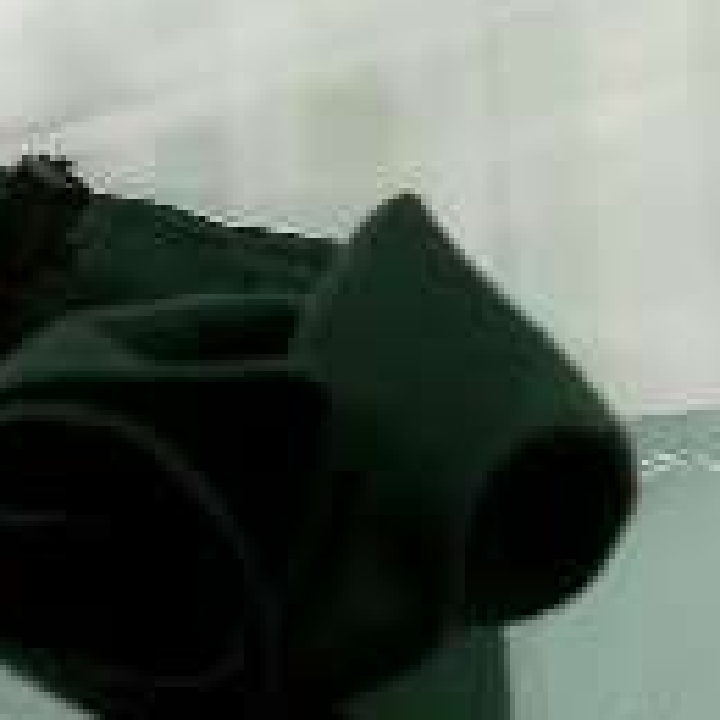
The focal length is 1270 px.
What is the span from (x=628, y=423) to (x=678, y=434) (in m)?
0.018

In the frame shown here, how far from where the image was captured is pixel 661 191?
47.6 centimetres

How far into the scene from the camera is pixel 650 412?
0.471 metres

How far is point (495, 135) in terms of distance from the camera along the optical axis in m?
0.506

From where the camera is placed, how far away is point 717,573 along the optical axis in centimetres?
45.4

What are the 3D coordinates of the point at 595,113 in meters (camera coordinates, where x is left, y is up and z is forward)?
(-0.085, 0.090, 0.489)

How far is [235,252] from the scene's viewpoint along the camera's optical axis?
21.41 inches

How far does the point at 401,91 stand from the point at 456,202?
0.173 feet

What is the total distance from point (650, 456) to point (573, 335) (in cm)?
5.3

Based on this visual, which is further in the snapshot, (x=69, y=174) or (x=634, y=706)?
(x=69, y=174)

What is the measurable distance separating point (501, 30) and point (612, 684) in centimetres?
25.0

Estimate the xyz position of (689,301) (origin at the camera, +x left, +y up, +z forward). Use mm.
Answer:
(-115, 20, 468)

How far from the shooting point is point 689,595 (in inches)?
18.02

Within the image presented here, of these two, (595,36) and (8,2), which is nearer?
(595,36)

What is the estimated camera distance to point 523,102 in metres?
0.502

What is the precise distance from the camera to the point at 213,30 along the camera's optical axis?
0.571 meters

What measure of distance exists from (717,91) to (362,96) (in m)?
0.139

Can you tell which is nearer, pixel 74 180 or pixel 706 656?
pixel 706 656

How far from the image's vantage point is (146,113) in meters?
0.584

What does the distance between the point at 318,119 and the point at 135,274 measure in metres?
0.103

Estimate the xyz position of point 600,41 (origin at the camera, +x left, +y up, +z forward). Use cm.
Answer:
(-8.7, 11.6, 49.0)
